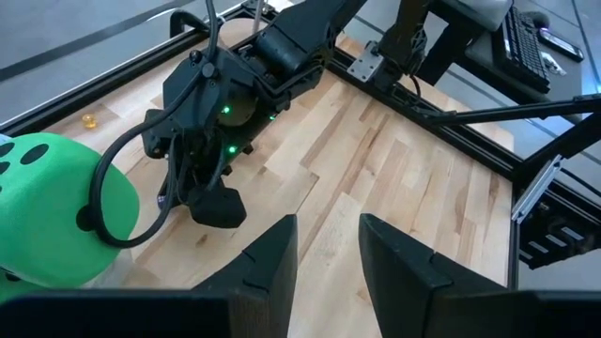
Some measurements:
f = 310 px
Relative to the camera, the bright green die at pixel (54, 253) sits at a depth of 0.172 meters.
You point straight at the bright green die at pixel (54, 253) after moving 0.153 meters left and 0.048 meters down.
